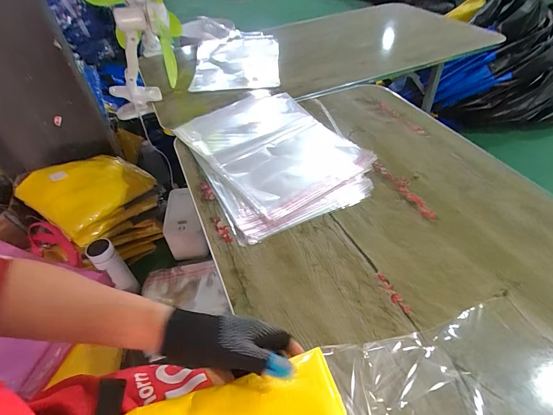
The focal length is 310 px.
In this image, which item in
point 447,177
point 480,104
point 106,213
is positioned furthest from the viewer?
point 480,104

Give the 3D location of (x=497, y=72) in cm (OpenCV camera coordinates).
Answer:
(97.7, -59.8, 138.7)

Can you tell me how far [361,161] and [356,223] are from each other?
0.171 m

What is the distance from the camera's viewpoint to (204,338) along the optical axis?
1.005ft

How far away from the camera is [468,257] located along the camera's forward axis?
486 mm

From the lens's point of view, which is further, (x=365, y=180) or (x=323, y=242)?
(x=365, y=180)

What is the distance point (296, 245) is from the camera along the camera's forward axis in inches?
20.21

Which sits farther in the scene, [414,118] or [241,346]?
[414,118]

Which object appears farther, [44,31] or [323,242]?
[44,31]

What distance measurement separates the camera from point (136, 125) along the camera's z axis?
1068mm

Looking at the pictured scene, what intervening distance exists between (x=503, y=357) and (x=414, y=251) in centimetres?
17.3

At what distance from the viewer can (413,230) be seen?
524 millimetres

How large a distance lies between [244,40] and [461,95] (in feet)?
3.348

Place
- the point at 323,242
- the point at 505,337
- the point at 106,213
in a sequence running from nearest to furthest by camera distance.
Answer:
the point at 505,337 → the point at 323,242 → the point at 106,213

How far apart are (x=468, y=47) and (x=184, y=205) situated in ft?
3.944

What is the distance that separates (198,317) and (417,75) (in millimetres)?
1324

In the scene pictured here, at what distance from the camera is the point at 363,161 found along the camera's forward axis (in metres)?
0.650

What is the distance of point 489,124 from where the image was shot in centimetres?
155.1

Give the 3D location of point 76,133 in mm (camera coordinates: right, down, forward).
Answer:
(-578, -213, 911)

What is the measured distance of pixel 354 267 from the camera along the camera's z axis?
1.574 ft

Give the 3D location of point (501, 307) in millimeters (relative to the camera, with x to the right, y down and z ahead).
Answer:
(304, 135, 424)

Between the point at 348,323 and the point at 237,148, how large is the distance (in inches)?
17.52

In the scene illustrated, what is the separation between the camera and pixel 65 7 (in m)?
1.549
